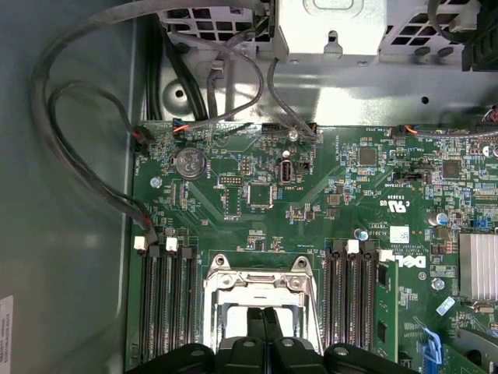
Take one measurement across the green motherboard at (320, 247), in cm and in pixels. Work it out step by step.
Real size ≈ 20.0 cm
Edges: (160, 245), (458, 249)
Size in pixels = √((458 − 160)² + (249 − 245)²) = 298 px
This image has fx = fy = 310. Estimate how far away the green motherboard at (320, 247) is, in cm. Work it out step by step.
Distance from the camera = focal length × real size / size in pixels = 310 × 20.0 / 298 = 20.8 cm
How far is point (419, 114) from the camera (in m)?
0.227
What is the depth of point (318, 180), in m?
0.212
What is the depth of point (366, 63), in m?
0.142
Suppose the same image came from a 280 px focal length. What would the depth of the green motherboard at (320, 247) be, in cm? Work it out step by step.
Distance from the camera = focal length × real size / size in pixels = 280 × 20.0 / 298 = 18.8 cm
